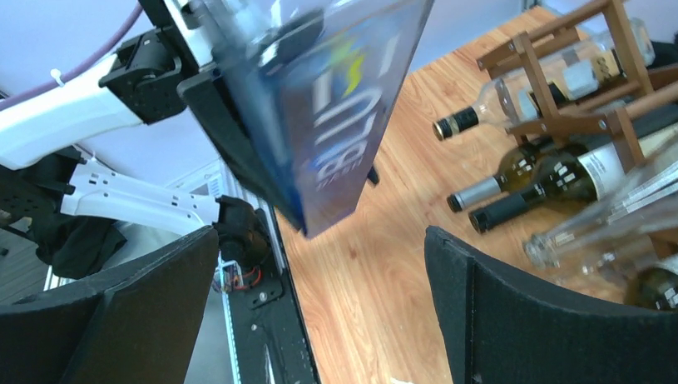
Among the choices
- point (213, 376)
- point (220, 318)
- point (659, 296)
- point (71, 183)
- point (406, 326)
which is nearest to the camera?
point (659, 296)

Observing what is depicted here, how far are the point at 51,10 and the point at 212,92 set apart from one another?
546 millimetres

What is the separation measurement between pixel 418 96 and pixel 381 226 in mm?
309

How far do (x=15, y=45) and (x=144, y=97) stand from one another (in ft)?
1.500

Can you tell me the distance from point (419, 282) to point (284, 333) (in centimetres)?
22.9

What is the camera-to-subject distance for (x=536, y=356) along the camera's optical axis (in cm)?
6.8

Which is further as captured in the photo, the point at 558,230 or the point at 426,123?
the point at 426,123

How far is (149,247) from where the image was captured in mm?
787

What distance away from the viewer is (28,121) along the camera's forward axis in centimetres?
34.6

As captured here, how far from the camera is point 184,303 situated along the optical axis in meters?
0.115

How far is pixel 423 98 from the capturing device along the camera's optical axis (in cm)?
74.8

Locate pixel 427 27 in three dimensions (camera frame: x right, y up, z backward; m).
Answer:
(0.195, 0.366, -0.789)

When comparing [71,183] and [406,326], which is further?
[406,326]

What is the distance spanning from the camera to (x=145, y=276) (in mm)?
92

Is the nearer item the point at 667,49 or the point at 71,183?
the point at 71,183

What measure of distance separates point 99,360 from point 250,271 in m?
0.595

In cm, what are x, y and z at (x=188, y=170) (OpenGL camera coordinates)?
(-36.7, 5.3, -86.2)

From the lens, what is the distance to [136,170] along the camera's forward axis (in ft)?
2.672

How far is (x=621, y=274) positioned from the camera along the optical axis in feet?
1.307

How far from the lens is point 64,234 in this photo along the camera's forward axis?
0.793 m

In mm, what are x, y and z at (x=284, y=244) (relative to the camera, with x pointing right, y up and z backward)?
(-103, -98, -671)

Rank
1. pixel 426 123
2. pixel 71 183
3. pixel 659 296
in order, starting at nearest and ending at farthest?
pixel 659 296 < pixel 71 183 < pixel 426 123

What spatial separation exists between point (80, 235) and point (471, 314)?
3.053 ft
